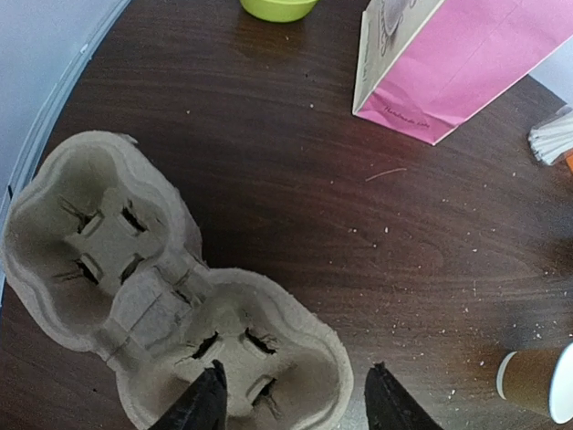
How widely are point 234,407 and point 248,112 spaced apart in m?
0.262

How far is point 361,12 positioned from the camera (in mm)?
391

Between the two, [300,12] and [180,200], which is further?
[300,12]

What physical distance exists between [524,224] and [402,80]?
274 millimetres

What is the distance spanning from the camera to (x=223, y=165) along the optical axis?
10.98 inches

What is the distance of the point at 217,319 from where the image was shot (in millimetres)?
167

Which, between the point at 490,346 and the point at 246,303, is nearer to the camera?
the point at 246,303

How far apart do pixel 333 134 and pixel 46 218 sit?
0.879ft

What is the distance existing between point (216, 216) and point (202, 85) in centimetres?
14.8

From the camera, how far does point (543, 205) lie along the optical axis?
358 mm

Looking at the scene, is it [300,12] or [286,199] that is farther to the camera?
[300,12]

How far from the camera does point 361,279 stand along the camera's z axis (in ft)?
0.894

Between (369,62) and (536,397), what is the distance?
39.7 centimetres

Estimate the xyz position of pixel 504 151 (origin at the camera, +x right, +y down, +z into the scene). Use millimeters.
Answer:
(319, -97, 367)

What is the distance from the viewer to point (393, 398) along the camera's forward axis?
0.067m

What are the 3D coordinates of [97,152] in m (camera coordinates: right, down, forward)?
(-0.104, -0.035, 0.145)

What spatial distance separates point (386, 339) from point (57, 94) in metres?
0.436

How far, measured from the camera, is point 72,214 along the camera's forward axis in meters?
0.154

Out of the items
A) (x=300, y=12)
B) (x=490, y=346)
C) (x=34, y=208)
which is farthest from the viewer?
(x=300, y=12)

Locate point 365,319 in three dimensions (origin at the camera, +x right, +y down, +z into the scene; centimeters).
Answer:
(7.2, 9.5, 26.2)

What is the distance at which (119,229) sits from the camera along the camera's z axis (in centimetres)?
17.0

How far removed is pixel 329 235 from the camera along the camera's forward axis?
0.916ft

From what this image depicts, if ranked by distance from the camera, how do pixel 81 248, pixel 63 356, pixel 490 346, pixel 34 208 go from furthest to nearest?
pixel 490 346
pixel 63 356
pixel 81 248
pixel 34 208
